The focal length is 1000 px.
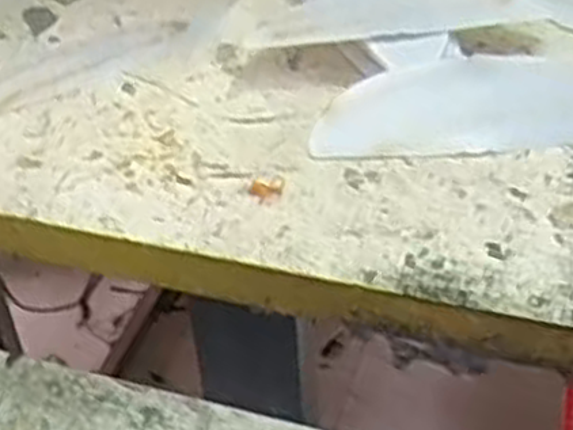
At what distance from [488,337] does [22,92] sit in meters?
0.39

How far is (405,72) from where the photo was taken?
0.68 metres

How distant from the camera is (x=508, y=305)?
55.2 centimetres

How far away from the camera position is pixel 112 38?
2.606ft

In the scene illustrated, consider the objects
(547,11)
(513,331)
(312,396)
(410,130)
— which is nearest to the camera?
(513,331)

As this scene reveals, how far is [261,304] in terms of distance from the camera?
0.60 meters

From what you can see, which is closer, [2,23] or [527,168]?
[527,168]

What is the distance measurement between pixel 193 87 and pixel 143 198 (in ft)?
0.42

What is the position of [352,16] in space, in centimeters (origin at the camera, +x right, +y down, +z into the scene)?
(4.8, -14.7, 73.6)

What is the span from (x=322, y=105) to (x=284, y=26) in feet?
0.30

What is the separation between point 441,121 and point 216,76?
0.582 ft

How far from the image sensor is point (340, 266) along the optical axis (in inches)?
22.80

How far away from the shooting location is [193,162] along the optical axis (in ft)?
2.18

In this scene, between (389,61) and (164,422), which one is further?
(389,61)

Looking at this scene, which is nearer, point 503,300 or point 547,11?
point 503,300

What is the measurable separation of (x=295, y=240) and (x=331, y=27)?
0.20 metres

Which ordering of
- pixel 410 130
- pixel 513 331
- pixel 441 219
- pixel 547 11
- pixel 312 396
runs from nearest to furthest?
pixel 513 331 < pixel 441 219 < pixel 410 130 < pixel 547 11 < pixel 312 396

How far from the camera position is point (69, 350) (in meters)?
1.58

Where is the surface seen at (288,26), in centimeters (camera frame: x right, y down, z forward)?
(0.1, -14.2, 74.5)

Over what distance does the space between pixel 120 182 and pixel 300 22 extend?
19.5cm

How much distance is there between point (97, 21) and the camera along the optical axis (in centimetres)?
82.1

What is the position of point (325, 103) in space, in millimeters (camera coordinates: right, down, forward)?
(27, -77, 691)

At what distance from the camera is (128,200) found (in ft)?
2.10
